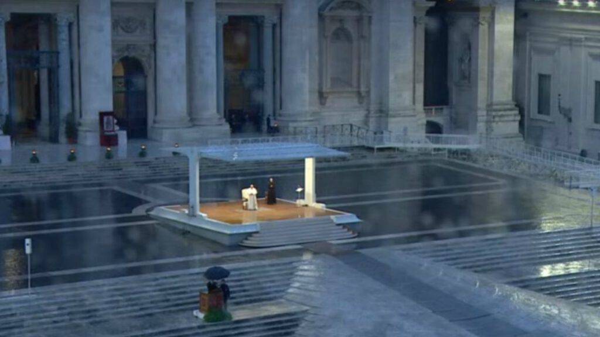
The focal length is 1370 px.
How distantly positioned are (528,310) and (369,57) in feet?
125

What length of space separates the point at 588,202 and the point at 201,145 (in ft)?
70.2

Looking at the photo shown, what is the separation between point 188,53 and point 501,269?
29.4 meters

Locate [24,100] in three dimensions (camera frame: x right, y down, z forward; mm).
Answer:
(-15274, -3790, 75812)

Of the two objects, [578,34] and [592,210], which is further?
[578,34]

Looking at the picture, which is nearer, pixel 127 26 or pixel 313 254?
pixel 313 254

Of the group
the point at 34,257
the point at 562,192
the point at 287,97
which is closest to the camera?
the point at 34,257

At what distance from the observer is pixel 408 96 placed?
78.6 m

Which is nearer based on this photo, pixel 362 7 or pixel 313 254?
pixel 313 254

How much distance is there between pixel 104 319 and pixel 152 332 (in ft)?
7.18

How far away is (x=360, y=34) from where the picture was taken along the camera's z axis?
258 ft

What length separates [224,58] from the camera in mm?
79188

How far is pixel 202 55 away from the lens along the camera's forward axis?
7288cm

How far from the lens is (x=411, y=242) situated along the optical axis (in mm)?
50688

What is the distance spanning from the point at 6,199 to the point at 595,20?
3476 cm

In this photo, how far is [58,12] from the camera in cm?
6981

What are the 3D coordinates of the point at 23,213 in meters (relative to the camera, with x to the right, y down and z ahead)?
(-11.12, 1.80, 54.94)

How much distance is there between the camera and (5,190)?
60281 millimetres

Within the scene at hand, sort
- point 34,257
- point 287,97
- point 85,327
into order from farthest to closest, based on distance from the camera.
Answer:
point 287,97 → point 34,257 → point 85,327

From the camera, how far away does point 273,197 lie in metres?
55.4

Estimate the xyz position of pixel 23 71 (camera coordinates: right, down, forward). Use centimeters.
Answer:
(-1529, -540, 7556)

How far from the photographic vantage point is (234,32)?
79.9 meters

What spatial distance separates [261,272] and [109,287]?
217 inches
